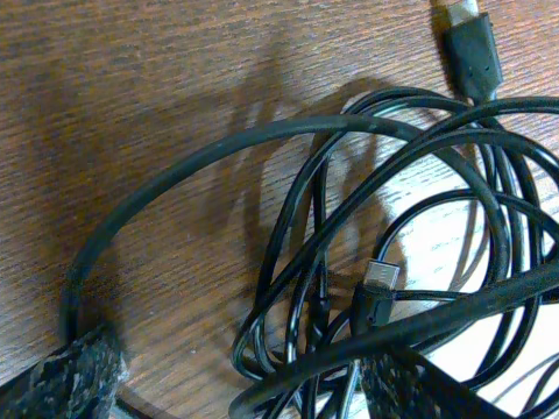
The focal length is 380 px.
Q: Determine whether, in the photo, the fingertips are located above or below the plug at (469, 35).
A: Below.
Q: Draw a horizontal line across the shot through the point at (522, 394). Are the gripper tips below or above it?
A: Above.
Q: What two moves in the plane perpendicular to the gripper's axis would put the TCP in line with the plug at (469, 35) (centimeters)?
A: 7cm to the right, 7cm up.
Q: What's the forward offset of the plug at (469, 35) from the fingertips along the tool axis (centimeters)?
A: 6cm.
